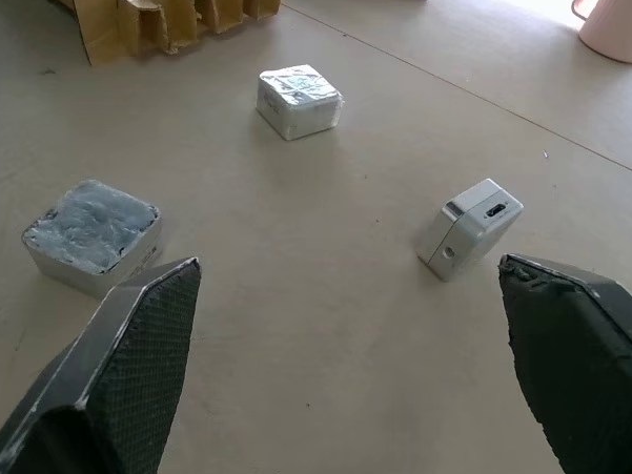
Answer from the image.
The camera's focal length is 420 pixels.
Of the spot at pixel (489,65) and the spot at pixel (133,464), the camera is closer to the spot at pixel (133,464).
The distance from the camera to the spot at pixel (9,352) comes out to 5.7 inches.
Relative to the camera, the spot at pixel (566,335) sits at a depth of 2.8 inches.
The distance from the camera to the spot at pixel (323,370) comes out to 6.5 inches.
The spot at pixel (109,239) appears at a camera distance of 6.5 inches.
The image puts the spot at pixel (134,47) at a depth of 10.4 inches.
